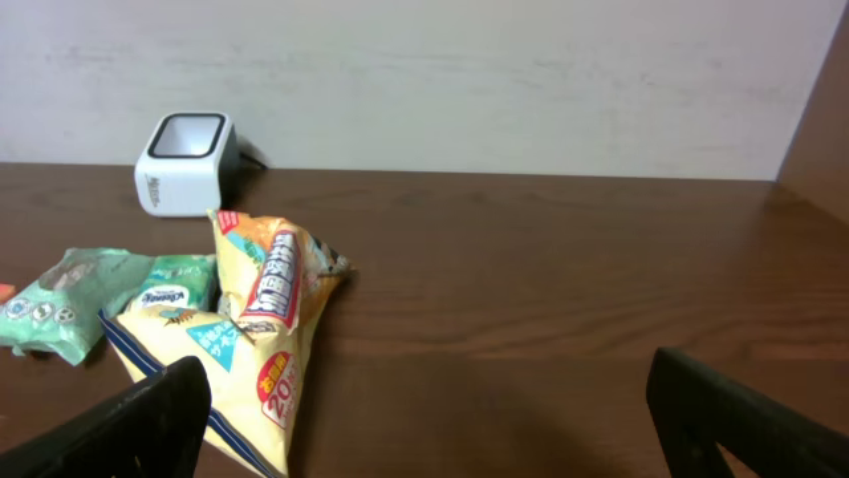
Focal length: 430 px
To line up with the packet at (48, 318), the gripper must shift left.
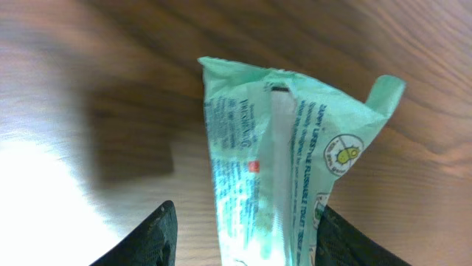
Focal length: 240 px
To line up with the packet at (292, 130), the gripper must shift right.
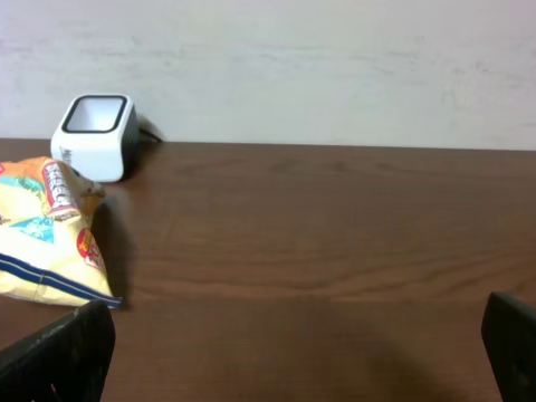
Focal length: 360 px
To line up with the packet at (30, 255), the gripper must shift left.
